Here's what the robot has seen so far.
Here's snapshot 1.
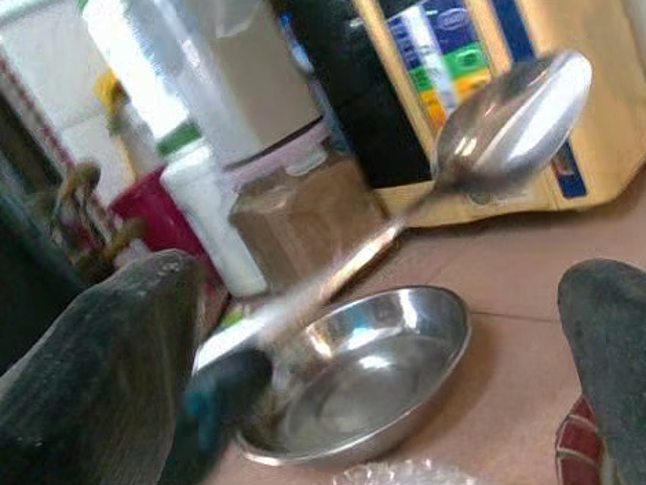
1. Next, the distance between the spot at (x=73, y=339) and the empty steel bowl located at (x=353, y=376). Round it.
Around 32 centimetres
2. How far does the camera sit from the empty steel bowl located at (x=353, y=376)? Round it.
Around 37 centimetres
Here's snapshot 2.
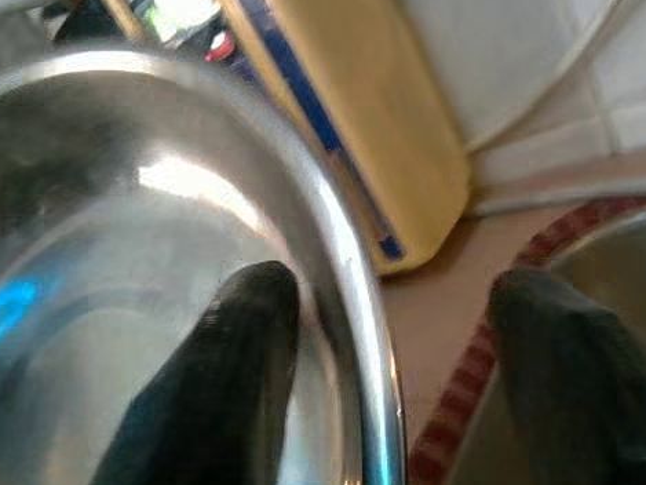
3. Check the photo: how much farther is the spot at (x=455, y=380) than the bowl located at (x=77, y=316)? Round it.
Around 13 centimetres
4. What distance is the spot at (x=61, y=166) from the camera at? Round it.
Around 15 centimetres
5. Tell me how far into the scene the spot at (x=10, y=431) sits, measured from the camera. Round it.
Around 15 centimetres
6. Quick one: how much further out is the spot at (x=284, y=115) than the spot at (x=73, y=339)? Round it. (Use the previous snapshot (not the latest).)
Around 44 centimetres
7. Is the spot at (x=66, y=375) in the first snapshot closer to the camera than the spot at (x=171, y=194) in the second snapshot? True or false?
True
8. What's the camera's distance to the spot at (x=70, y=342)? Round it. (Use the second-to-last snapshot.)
Around 7 centimetres
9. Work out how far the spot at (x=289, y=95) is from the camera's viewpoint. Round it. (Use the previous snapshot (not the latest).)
Around 52 centimetres
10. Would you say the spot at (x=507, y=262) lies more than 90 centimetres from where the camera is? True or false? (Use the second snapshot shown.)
False
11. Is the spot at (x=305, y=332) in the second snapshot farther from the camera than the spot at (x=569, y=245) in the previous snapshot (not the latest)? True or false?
False
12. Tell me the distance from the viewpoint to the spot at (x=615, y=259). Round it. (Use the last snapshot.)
Around 35 centimetres
